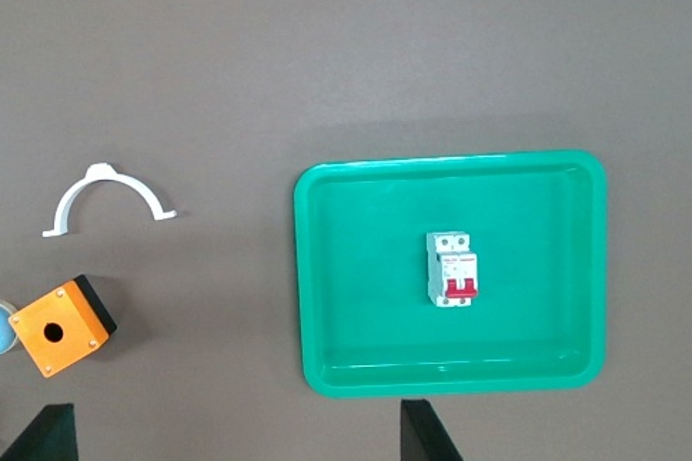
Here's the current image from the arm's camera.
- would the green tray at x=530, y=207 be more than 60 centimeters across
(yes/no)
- No.
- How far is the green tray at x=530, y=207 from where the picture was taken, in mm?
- ~609 millimeters.
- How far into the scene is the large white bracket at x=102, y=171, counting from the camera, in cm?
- ~61.7 centimeters.
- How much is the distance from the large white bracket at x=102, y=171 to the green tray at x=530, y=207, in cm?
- ~47.8 centimeters.
